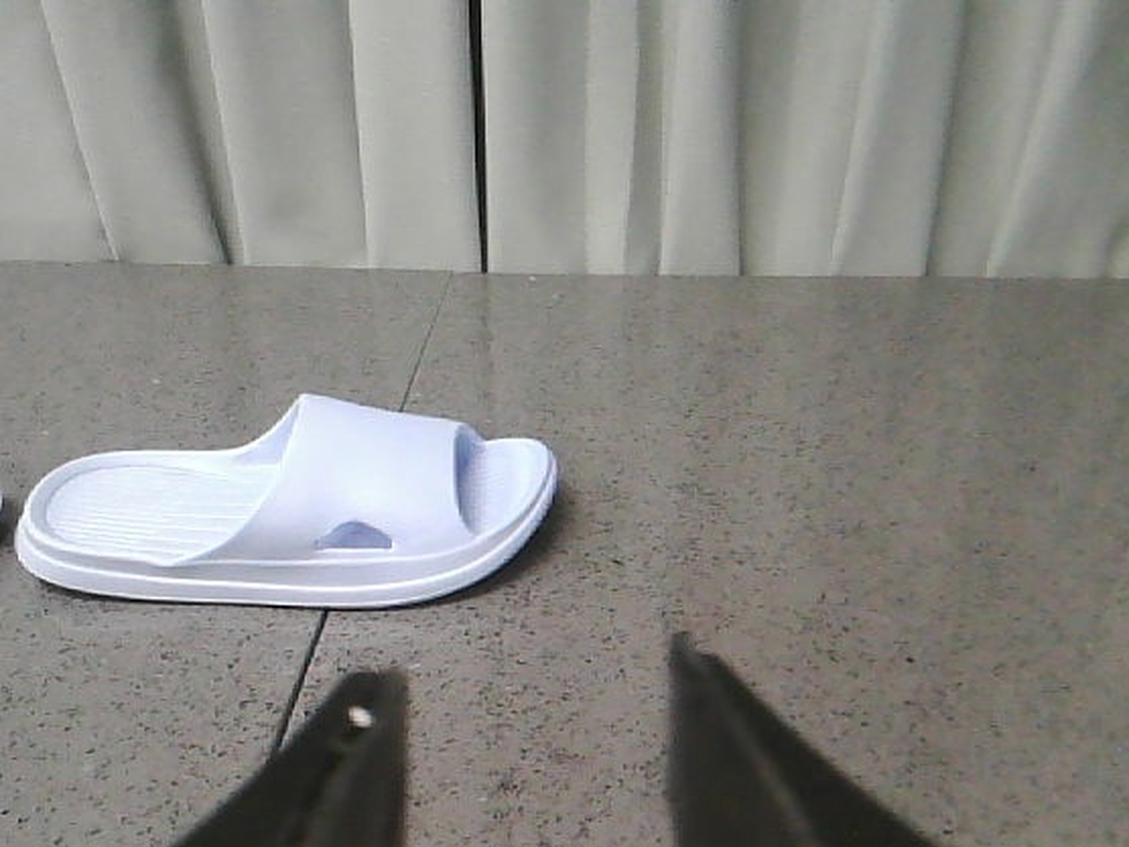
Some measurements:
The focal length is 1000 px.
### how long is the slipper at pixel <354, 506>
22.9 cm

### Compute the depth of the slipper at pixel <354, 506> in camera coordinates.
42.0 cm

